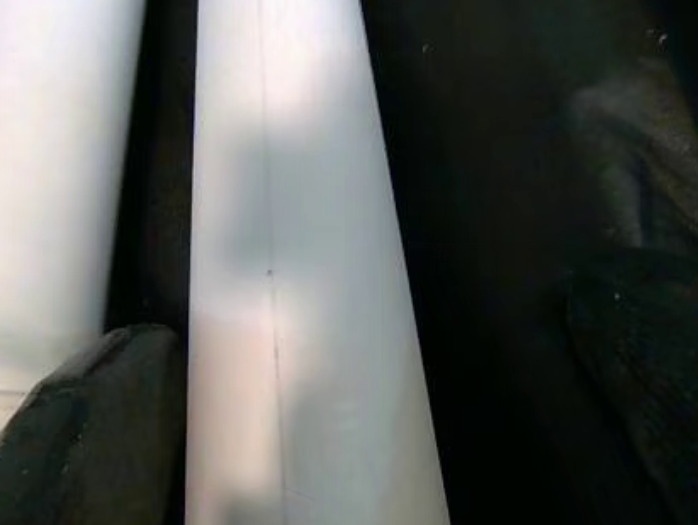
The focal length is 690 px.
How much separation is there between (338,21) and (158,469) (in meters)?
0.08

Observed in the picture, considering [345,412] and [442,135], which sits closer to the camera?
[345,412]

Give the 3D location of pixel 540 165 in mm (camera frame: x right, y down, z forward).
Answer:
(34, -17, 123)

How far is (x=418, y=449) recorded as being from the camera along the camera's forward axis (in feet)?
0.29

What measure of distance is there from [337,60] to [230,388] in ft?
0.19

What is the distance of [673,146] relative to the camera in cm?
12.3

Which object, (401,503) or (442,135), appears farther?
(442,135)

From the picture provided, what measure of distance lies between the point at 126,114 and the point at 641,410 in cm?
9.8

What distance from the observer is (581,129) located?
125 mm

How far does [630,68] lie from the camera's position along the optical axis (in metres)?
0.13

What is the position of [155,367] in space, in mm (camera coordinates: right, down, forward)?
(-25, 14, 89)

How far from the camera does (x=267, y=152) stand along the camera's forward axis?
105 millimetres

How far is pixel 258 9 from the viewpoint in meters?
0.12

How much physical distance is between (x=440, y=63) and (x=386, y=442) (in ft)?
0.27

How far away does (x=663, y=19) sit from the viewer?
13.5cm

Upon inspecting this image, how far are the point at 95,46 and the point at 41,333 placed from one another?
2.25 inches

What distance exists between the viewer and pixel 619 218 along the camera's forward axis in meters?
0.12

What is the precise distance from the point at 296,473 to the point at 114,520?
2.3 cm

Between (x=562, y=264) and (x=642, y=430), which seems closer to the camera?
(x=642, y=430)

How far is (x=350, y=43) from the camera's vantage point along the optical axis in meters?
0.12

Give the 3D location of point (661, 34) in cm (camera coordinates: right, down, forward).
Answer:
(6.0, -4.4, 13.4)
